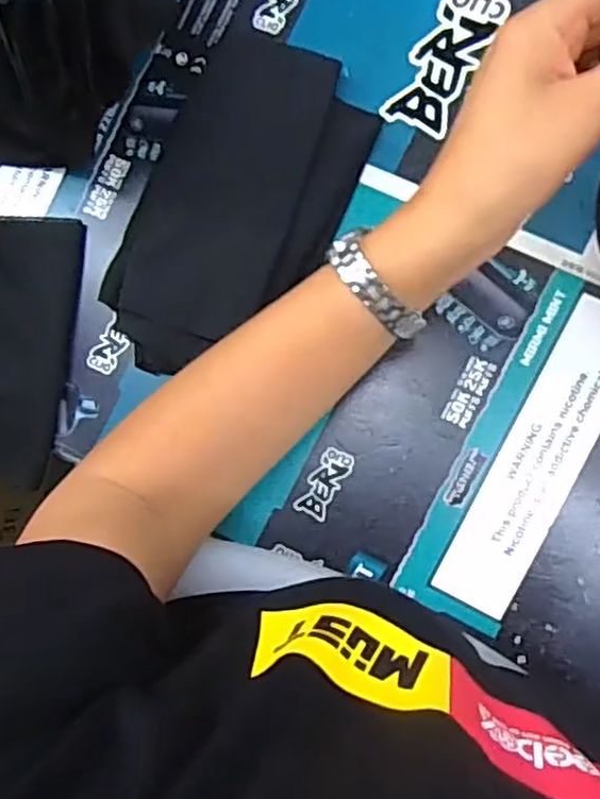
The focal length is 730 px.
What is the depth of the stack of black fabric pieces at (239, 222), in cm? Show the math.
Edge pixels: (312, 51), (160, 373)
True size ~ 20.7 cm
Apparent size = sqrt((312 - 160)**2 + (373 - 51)**2) = 356 px
Distance from the camera = focal length * true size / apparent size = 730 * 20.7 / 356 = 42.4 cm
